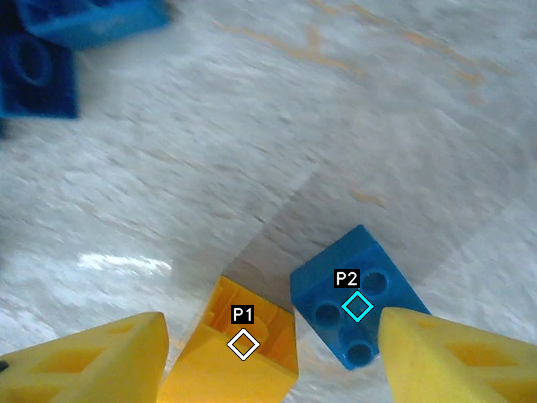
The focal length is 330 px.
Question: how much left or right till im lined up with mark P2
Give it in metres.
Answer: Best guess: 0.025 m to the right.

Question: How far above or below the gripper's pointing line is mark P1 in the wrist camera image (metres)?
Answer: 0.005 m down.

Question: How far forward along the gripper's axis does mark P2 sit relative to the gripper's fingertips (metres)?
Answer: Around 0.006 m to go.

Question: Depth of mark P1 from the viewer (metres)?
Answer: Depth: 0.093 m.

